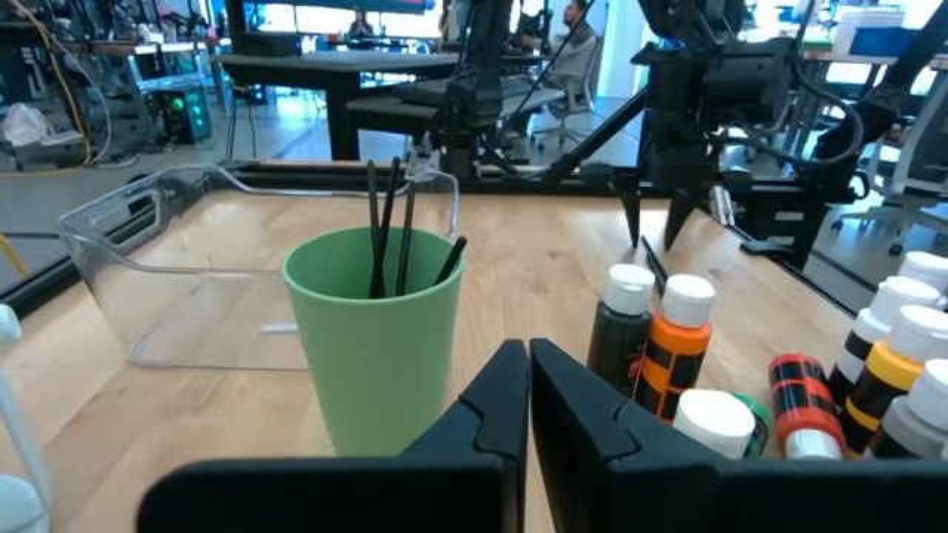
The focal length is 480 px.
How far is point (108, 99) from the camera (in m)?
3.768
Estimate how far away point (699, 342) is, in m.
0.274
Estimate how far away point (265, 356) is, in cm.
33.4
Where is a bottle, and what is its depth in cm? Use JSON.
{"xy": [624, 317], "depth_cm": 28.4}
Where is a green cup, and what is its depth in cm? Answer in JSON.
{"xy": [376, 341], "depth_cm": 20.2}
